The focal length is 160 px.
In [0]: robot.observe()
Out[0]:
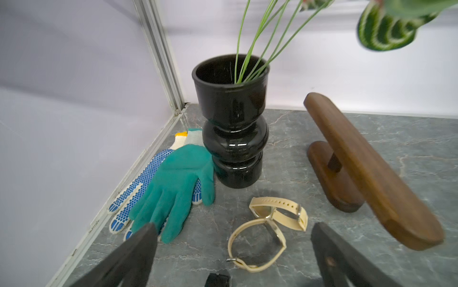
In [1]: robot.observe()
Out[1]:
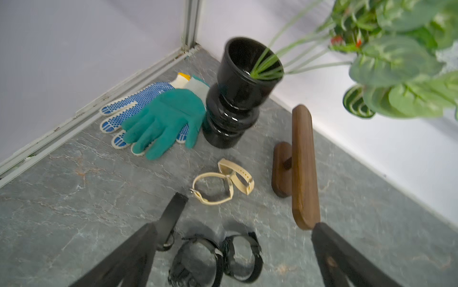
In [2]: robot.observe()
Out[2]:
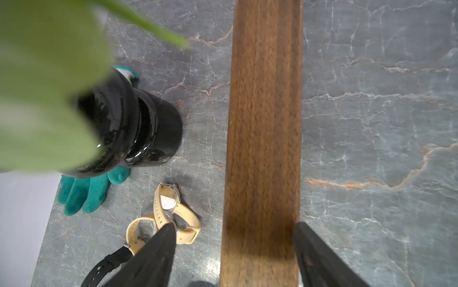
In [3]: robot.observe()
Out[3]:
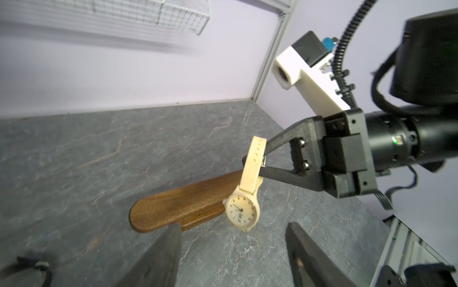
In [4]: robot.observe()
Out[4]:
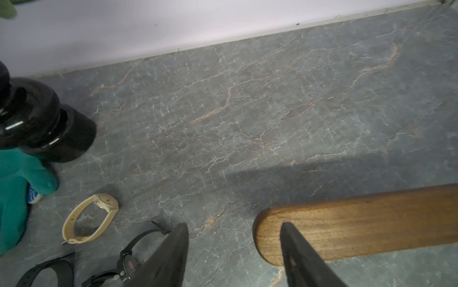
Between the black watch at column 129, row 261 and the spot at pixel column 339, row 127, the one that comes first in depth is the black watch at column 129, row 261.
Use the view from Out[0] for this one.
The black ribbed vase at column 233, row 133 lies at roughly twenty-two centimetres from the camera.
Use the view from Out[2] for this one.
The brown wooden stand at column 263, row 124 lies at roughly ten centimetres from the camera.
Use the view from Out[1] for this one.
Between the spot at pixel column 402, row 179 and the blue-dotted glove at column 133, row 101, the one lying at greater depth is the spot at pixel column 402, row 179.
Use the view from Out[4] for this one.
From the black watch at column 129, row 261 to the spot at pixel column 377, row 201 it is thirty centimetres.
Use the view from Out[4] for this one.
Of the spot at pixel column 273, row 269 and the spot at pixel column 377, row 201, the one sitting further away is the spot at pixel column 273, row 269.
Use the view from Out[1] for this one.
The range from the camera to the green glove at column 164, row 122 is thirty-two centimetres.
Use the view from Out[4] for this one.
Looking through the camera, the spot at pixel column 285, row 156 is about twenty-eight centimetres away.
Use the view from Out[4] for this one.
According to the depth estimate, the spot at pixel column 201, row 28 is thirty-nine centimetres from the camera.
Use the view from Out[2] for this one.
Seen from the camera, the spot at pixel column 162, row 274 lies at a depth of eight centimetres.
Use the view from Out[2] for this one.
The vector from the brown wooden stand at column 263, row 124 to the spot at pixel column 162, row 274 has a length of nine centimetres.
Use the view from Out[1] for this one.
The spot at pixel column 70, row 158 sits twenty-five centimetres from the camera.
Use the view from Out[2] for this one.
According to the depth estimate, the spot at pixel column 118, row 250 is twenty-three centimetres from the camera.
